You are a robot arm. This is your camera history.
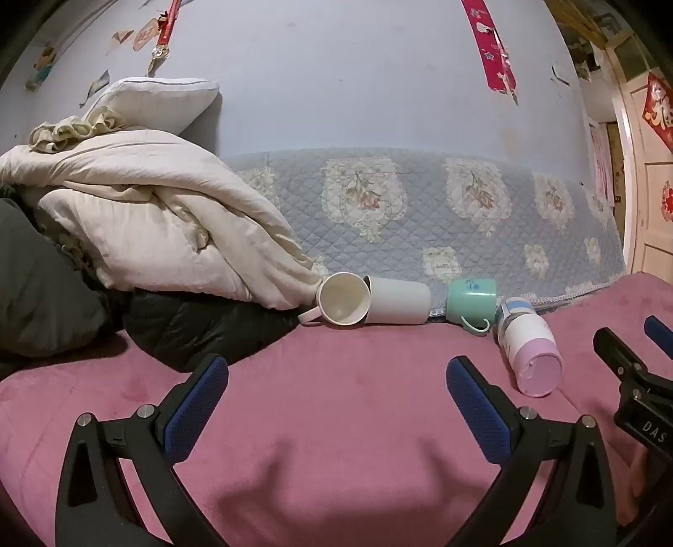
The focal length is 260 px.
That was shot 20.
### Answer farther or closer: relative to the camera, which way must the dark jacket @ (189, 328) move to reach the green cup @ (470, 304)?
Farther

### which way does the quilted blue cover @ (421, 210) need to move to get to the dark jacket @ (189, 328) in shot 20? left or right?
Left

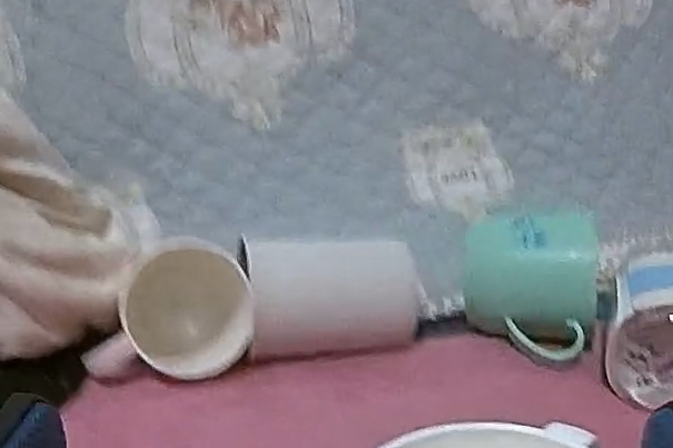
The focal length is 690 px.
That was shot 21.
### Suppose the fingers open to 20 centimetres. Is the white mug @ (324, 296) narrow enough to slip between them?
Yes

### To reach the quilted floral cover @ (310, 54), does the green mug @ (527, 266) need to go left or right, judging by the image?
Left

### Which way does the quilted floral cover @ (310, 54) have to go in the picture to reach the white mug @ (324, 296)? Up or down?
Down

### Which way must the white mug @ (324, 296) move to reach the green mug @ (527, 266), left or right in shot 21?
Right

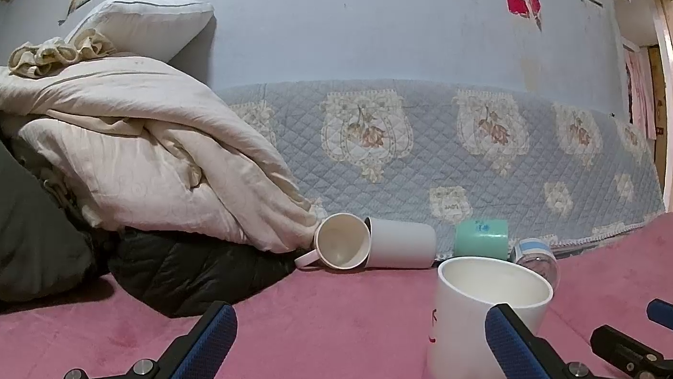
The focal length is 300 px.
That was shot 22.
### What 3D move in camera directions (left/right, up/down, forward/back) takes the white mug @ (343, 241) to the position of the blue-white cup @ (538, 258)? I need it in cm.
Right: 28.6 centimetres, down: 2.4 centimetres and back: 6.8 centimetres

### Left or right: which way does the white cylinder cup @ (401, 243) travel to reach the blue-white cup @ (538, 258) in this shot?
Right

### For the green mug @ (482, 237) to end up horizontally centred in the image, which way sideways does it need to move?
Left

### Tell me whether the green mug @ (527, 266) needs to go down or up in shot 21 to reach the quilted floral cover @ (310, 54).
Up

